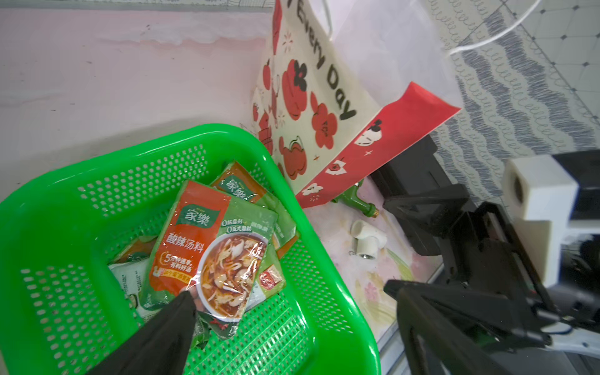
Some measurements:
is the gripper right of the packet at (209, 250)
Yes.
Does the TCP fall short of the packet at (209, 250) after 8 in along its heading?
No.
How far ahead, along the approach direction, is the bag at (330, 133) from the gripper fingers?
5.1 in in the pointing direction.
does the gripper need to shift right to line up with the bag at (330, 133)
Yes.
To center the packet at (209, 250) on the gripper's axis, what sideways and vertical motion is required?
Move 4.2 in to the left and 3.9 in down.
